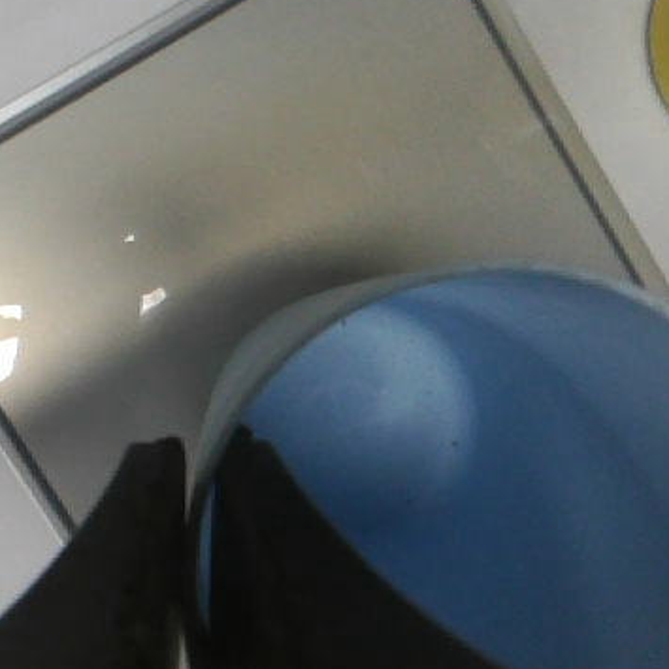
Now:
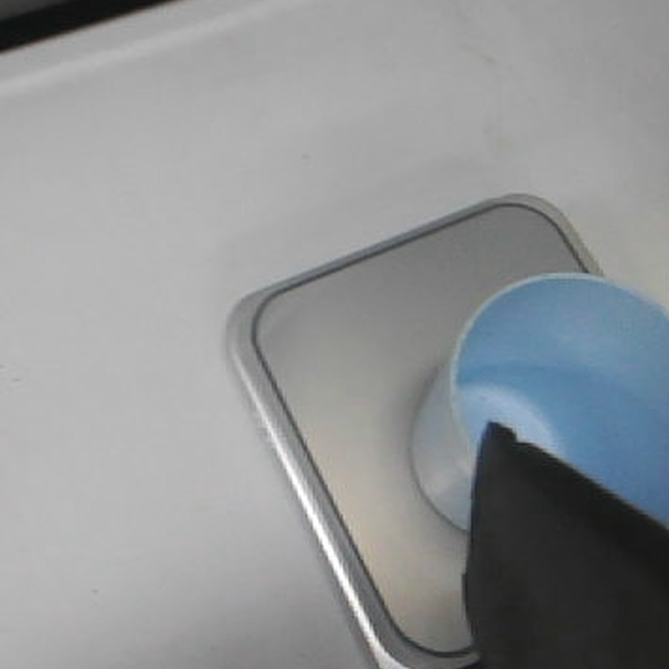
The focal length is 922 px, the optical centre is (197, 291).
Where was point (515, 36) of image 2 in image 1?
out of view
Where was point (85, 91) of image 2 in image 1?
out of view
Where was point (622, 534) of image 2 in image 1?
on the gripper
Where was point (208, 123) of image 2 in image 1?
out of view
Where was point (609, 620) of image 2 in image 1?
on the gripper
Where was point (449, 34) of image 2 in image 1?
out of view
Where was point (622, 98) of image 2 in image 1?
out of view
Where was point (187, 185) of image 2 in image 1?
out of view
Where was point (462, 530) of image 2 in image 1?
hidden
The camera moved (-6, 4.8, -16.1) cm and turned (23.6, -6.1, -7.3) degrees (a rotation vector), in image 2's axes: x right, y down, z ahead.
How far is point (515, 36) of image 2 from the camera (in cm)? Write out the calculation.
In image 1: out of view, so can't triangulate
Depth by eye ≈ 44.5 cm
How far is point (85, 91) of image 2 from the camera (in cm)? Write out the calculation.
In image 1: out of view, so can't triangulate
Depth by eye ≈ 42.1 cm
